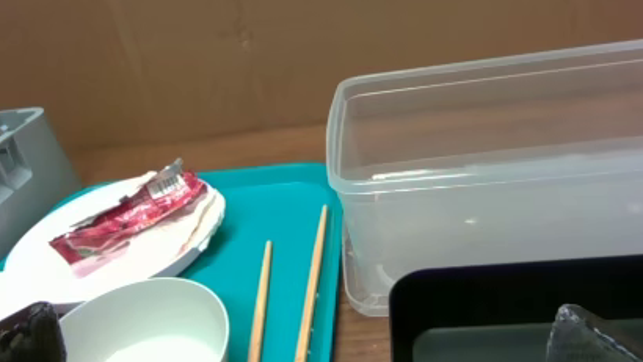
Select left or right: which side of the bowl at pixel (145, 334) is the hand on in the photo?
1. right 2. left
1
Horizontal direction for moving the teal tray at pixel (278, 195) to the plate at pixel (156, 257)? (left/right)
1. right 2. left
2
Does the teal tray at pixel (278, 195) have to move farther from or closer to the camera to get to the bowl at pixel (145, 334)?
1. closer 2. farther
1
